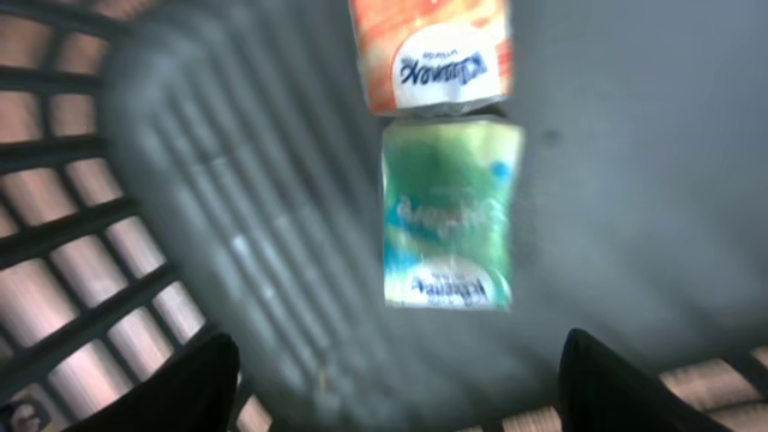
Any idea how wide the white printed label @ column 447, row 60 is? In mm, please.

25 mm wide.

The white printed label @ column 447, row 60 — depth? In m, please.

The white printed label @ column 447, row 60 sits about 0.131 m away.

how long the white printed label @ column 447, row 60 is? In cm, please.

I make the white printed label @ column 447, row 60 about 3.5 cm.

